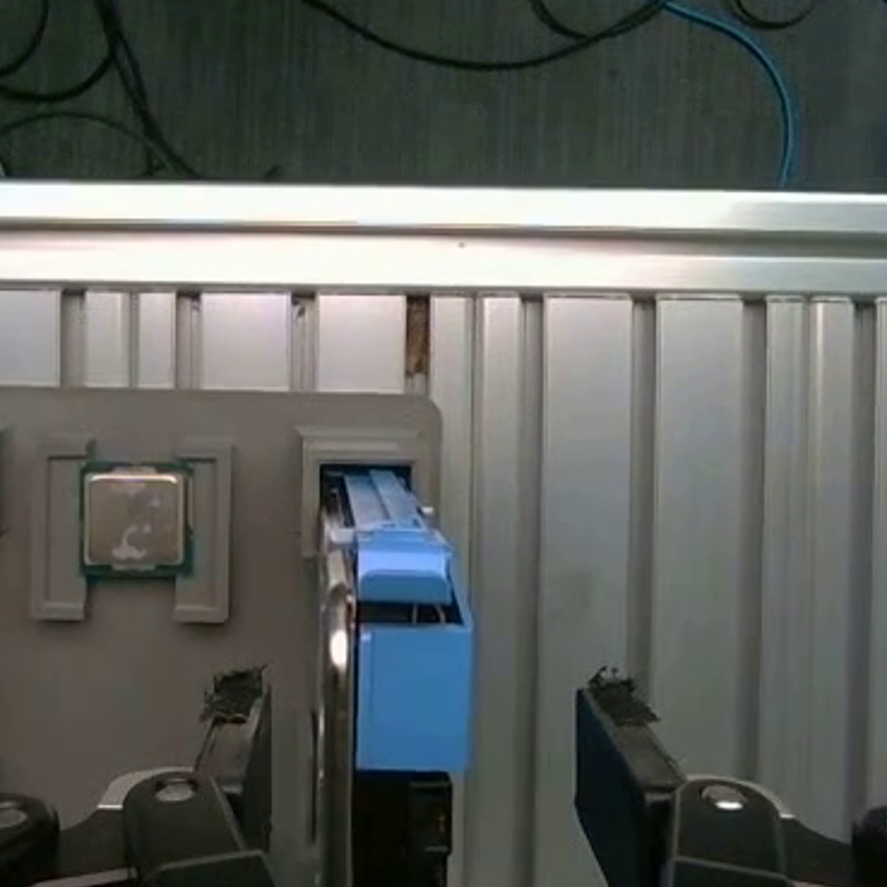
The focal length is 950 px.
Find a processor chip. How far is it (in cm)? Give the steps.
Location: (133, 503)
Edge pixels: (135, 467), (135, 575)
Size in the image = 575 - 467 = 108 px
Real size ≈ 3.5 cm
Depth = focal length · real size / size in the image = 950 · 3.5 / 108 = 30.8 cm
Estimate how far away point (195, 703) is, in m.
0.320
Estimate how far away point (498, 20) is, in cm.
116.2
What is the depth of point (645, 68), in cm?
116.7
